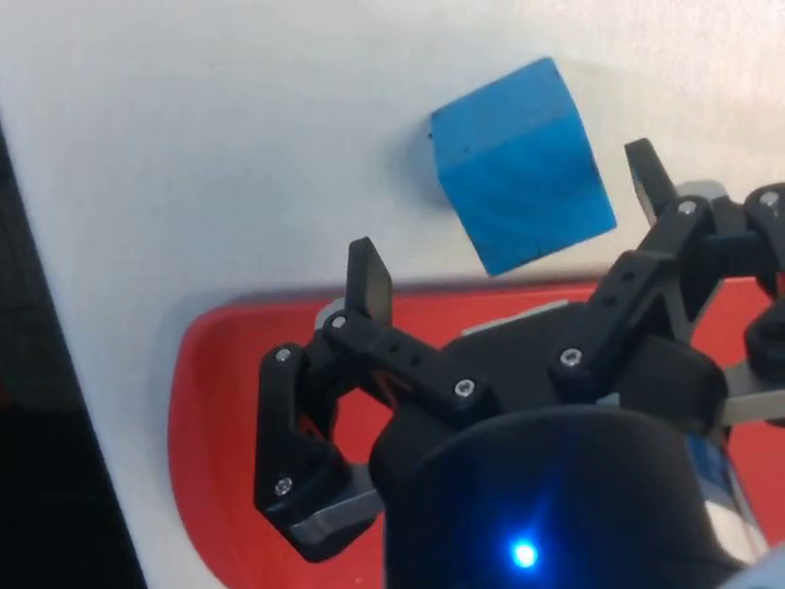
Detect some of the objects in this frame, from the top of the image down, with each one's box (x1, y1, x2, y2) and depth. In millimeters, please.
blue cube: [432, 59, 616, 275]; 249 mm
red plastic tray: [169, 281, 785, 589]; 358 mm

